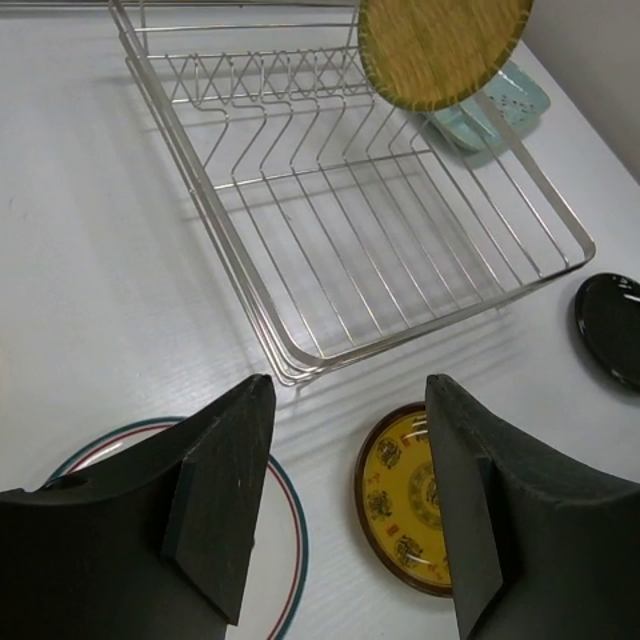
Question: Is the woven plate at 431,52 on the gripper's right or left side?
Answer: right

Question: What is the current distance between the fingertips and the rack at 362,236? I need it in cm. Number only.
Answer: 39.0

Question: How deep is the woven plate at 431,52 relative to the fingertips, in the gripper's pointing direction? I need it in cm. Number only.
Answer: 40.3

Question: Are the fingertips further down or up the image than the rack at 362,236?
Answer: down

